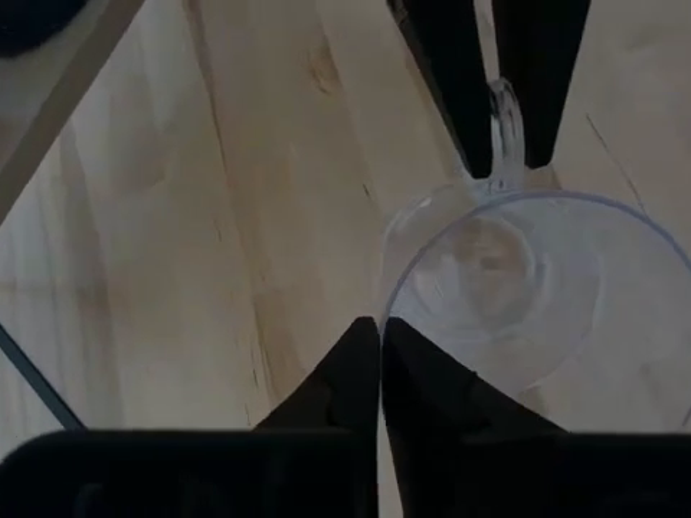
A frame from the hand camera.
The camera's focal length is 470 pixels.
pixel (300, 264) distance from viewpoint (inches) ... 11.0
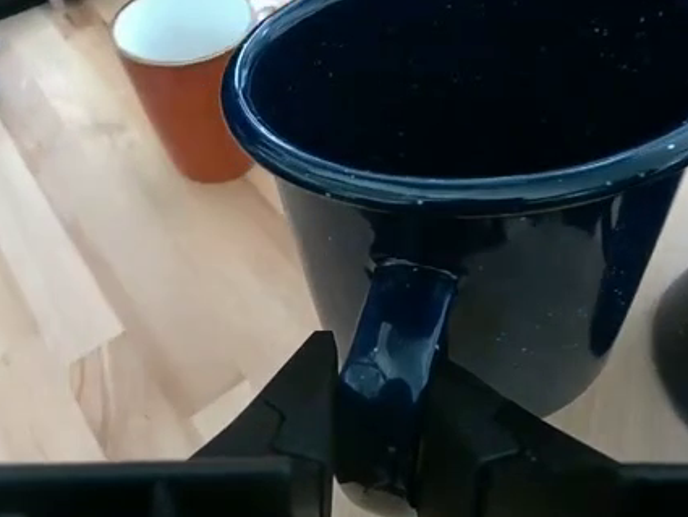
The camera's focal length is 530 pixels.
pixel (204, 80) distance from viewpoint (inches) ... 12.9
